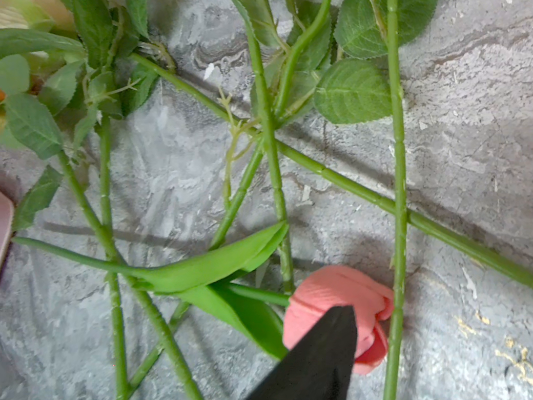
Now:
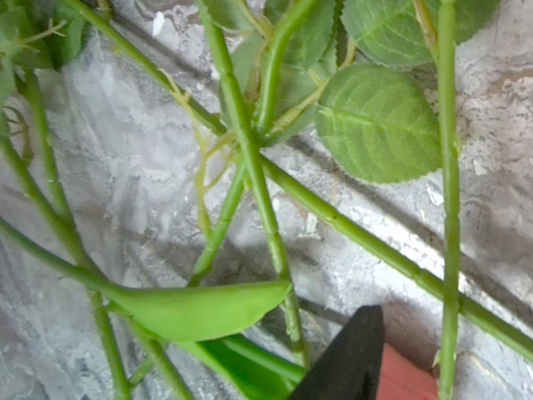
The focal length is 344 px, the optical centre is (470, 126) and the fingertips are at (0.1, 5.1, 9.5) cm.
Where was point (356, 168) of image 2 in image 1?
[339, 118]
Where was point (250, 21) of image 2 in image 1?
[278, 42]
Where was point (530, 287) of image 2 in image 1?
[459, 203]
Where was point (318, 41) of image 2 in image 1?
[319, 53]
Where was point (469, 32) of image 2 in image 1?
[411, 36]
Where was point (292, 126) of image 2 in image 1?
[298, 112]
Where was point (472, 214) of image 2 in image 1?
[419, 158]
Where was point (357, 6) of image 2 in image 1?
[344, 26]
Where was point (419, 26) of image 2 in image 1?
[379, 31]
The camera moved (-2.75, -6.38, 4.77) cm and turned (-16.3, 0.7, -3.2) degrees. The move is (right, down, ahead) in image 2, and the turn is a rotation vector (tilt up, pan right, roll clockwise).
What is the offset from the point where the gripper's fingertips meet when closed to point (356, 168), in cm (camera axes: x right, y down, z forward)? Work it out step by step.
In image 1: (339, 118)
Lens distortion: small
Corrected for the turn = (339, 118) rotated by (16.3, -0.7, 3.2) degrees = (331, 8)
Shift in y = 8 - 168 = -160 px
Pixels from centre = 8 - 126 = -118 px
Depth = (focal length * move down - pixels from centre * move ahead) / shift = (344 * (-6.38) - (-118) * 4.77) / (-160) = (-2194.72 - (-562.86)) / (-160) = -1631.86 / (-160) = 10.2 cm
Right of the camera = (x - centre x) * depth / focal length = (356 - 470) * 10.2 / 344 = -3.4 cm
Down from the camera = (y - centre y) * depth / focal length = (168 - 126) * 10.2 / 344 = 1.2 cm
Offset = (right, down, depth) - fingertips = (-3.4, 1.2, 10.2) - (0.1, 5.1, 9.5) = (-3.5, -3.9, 0.7) cm
If I closed now, would that point be between the fingertips? no
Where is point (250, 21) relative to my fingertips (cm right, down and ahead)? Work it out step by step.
In image 1: (278, 42)
Lens distortion: small
Corrected for the turn = (278, 42) rotated by (16.3, -0.7, 3.2) degrees = (256, -87)
Shift in y = -87 - 21 = -108 px
Pixels from centre = -87 - 126 = -213 px
Depth = (focal length * move down - pixels from centre * move ahead) / shift = (344 * (-6.38) - (-213) * 4.77) / (-108) = (-2194.72 - (-1016.01)) / (-108) = -1178.71 / (-108) = 10.9 cm
Right of the camera ≈ -7.0 cm
Down from the camera ≈ -3.1 cm
Offset = (right, down, depth) - fingertips = (-7.0, -3.1, 10.9) - (0.1, 5.1, 9.5) = (-7.1, -8.2, 1.4) cm
If I closed now, would that point be between the fingertips? no
